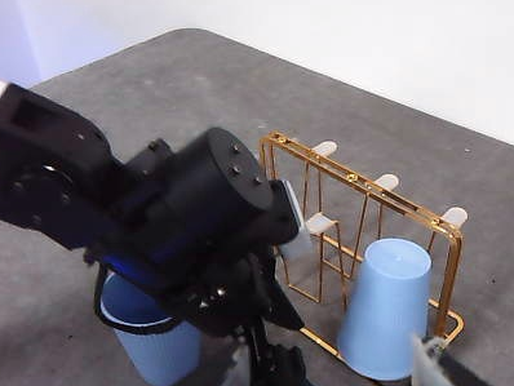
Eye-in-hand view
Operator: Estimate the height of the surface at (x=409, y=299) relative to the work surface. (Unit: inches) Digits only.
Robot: 5.1
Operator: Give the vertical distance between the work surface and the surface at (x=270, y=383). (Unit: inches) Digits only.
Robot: 6.4
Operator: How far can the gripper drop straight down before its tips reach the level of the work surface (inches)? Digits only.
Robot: 14.6
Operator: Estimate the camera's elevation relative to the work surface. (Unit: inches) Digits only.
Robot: 18.9
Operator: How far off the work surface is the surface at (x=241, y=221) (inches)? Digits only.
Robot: 10.3
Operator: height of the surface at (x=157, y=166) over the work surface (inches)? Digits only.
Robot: 11.2
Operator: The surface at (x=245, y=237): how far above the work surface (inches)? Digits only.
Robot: 9.7
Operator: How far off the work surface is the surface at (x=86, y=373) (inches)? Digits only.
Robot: 0.0
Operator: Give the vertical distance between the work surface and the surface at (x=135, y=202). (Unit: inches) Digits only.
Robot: 10.8
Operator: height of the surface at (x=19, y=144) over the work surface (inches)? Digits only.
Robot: 12.3
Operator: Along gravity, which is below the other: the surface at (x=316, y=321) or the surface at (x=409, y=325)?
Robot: surface at (x=316, y=321)
